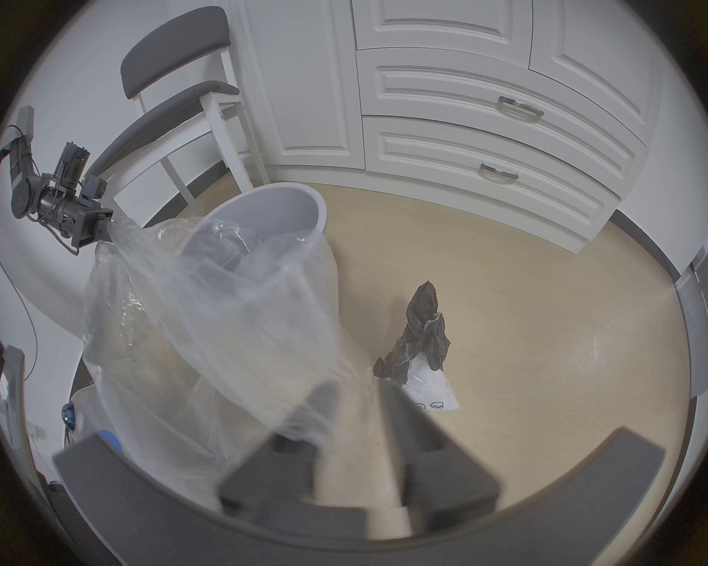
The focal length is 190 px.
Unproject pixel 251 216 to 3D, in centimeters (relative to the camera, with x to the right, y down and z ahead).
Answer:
(-17.8, -11.7, 29.8)

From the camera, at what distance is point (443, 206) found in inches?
22.60

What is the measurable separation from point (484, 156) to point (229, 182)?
1169 millimetres

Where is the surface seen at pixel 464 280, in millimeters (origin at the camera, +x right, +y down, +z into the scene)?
(261, -8, 417)

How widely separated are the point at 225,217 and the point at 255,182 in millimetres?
701

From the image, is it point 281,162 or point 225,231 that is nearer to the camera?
point 225,231

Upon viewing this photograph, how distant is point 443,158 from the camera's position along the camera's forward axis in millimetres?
442

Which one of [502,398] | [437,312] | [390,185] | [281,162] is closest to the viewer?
[437,312]

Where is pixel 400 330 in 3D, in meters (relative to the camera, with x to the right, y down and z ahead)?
(0.092, 0.093, 0.369)

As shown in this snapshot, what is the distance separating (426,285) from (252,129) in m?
0.855

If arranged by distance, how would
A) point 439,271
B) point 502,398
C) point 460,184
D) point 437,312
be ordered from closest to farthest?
point 437,312, point 502,398, point 439,271, point 460,184

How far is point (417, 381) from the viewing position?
0.253 metres

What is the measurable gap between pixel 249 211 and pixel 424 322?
32.5cm

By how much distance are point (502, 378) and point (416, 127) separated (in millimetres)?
618

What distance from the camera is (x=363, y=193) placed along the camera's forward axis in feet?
2.119

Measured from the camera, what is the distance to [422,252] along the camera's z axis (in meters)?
0.475

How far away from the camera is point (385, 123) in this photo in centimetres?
42.8

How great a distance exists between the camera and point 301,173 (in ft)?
2.305

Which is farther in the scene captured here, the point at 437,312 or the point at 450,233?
the point at 450,233

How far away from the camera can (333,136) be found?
516 mm

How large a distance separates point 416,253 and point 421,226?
0.109 m

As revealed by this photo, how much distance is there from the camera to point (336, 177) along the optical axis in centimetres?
65.6
